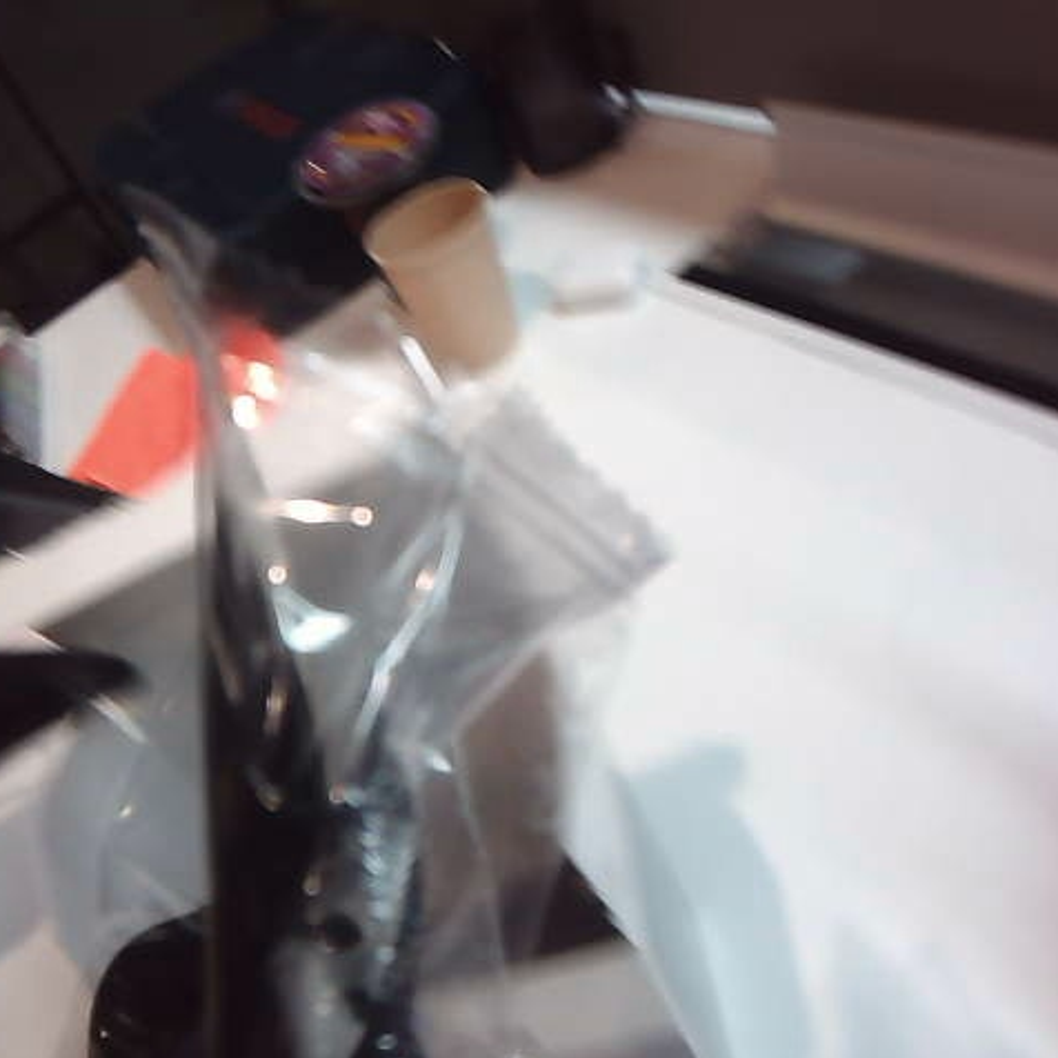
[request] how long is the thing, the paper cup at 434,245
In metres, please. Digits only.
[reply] 0.113
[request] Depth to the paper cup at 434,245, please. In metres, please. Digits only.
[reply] 0.621
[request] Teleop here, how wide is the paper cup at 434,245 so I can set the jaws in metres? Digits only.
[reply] 0.062
